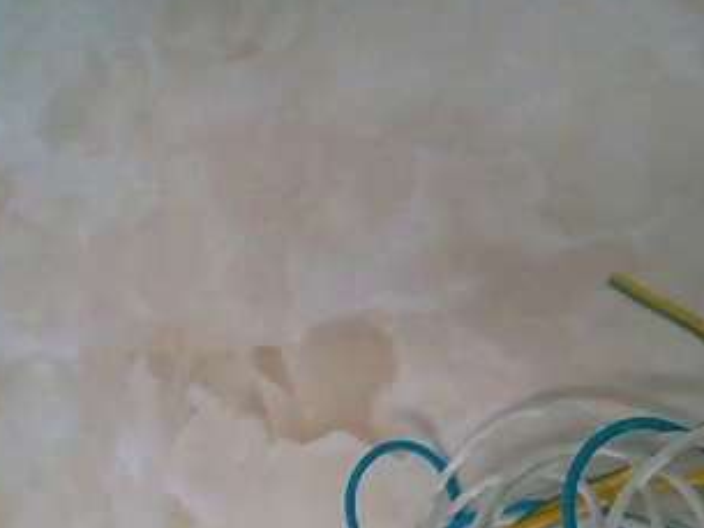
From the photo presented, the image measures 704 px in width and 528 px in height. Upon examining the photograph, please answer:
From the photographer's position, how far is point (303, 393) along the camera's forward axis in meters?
0.19

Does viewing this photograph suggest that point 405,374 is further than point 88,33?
No

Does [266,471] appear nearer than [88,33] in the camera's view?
Yes

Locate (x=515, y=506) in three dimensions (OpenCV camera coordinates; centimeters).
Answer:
(2.8, 4.1, 14.8)

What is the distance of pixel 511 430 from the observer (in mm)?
159

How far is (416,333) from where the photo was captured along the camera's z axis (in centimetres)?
17.4

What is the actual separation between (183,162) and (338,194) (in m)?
0.05

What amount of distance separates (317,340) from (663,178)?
8.0cm

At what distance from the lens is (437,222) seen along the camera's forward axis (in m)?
0.17

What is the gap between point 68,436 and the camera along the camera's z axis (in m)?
0.25

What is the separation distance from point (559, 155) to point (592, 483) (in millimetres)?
57

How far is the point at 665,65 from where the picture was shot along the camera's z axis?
0.15 meters

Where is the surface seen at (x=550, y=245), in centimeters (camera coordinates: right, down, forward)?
(3.5, -0.3, 15.7)

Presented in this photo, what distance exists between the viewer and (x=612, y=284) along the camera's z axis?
0.15 metres

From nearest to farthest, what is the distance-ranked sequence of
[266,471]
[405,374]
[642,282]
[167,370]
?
[642,282] → [405,374] → [266,471] → [167,370]

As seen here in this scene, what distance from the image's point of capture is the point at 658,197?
0.475 ft

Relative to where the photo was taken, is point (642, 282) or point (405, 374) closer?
point (642, 282)

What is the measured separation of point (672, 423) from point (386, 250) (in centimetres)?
6.7

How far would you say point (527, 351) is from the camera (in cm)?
15.8

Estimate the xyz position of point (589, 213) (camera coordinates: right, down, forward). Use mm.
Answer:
(40, -9, 153)

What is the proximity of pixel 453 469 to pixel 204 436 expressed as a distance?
6.9cm

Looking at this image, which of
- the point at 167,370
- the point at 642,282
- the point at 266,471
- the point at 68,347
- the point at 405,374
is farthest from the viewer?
the point at 68,347

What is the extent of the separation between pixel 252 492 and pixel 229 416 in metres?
0.02
